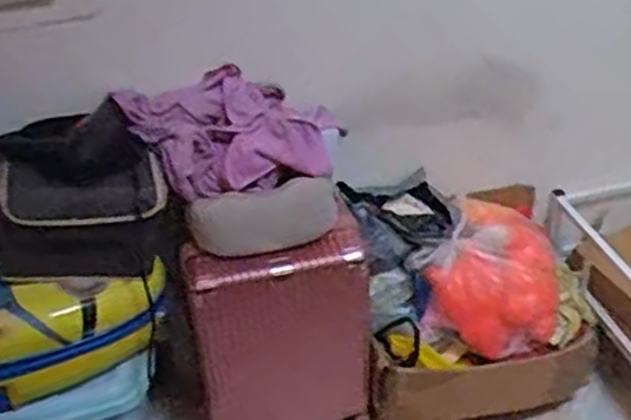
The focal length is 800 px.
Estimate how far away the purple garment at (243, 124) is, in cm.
128.2
